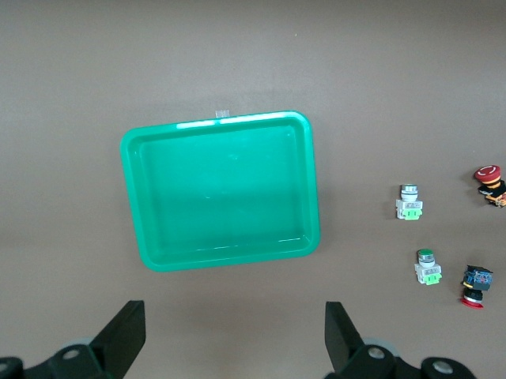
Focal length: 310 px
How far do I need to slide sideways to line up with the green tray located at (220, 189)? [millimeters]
left by 54 millimeters
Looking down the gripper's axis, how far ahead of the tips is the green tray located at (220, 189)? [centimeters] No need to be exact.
approx. 41 centimeters
